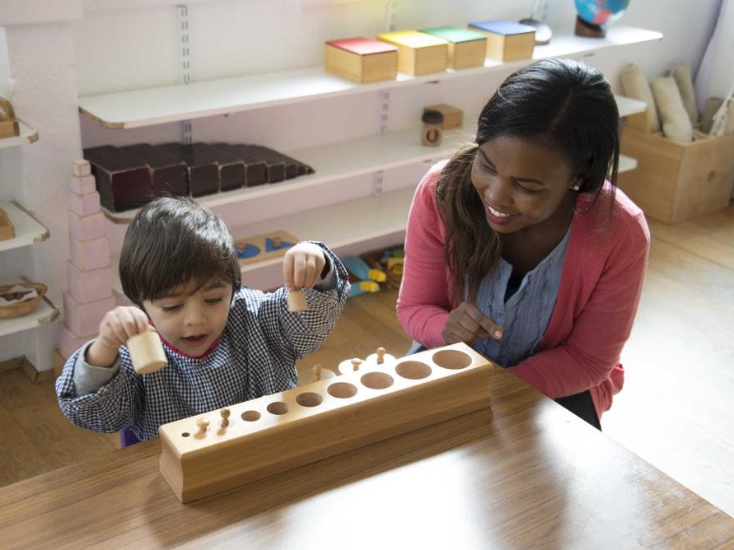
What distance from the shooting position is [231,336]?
1.38 metres

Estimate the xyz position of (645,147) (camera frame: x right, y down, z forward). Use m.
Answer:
(1.24, -0.56, 3.95)

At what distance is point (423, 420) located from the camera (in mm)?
1181

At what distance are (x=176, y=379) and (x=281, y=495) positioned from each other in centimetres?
34

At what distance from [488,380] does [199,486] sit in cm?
43

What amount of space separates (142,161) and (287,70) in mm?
649

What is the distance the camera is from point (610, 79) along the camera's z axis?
3.97m

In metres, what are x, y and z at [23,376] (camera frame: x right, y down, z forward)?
(-1.02, 0.30, 2.63)

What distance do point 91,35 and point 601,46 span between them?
1892mm

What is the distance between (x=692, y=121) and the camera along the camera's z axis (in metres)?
4.20

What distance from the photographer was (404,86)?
325cm

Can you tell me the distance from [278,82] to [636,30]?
1.70m

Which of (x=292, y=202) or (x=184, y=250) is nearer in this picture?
(x=184, y=250)

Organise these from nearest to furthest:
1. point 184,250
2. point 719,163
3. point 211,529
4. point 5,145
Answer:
point 211,529 < point 184,250 < point 5,145 < point 719,163

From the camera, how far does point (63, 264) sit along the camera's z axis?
2.52m

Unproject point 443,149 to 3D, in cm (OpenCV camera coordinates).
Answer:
(27, -45, 316)

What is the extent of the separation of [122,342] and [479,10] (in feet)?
8.56

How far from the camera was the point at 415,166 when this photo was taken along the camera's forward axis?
346 centimetres

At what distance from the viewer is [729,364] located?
9.49ft

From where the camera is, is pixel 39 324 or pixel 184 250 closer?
pixel 184 250

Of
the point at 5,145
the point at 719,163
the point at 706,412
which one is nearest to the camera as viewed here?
the point at 5,145

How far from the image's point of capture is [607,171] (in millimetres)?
1500

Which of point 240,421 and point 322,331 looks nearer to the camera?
point 240,421
